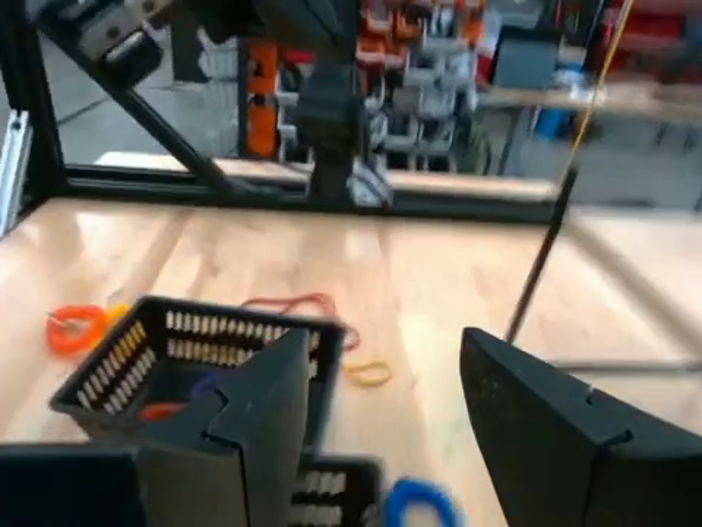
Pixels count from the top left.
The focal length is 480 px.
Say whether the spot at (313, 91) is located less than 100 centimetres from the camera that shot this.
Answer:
yes
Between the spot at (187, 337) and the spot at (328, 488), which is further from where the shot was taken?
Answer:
Farther: the spot at (187, 337)
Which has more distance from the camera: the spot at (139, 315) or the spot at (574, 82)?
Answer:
The spot at (574, 82) is the more distant one.
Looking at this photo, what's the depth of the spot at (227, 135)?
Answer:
Roughly 259.2 centimetres from the viewpoint.
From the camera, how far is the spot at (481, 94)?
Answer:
207.6 centimetres from the camera.
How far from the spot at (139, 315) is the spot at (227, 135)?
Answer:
approx 243.5 centimetres
